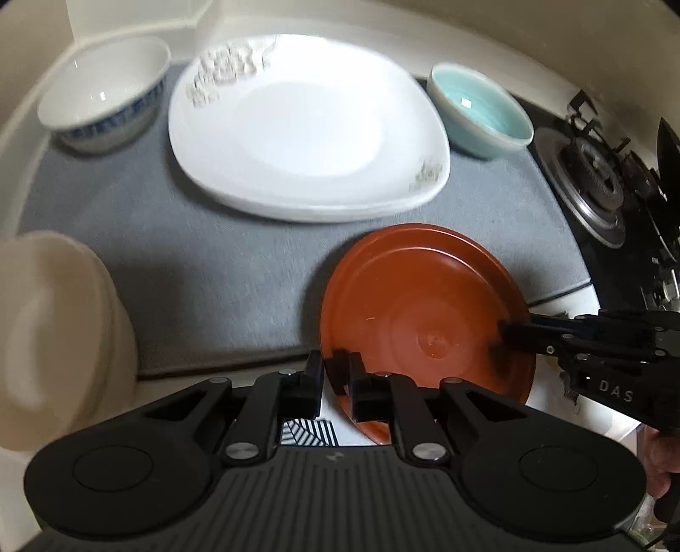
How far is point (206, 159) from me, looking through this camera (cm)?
That's 17.9 cm.
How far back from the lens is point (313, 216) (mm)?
Roughly 181 mm.
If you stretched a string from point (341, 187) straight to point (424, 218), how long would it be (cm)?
About 7.2 cm.
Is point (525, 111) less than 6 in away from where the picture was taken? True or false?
False.
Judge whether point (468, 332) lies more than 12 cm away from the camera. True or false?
True.
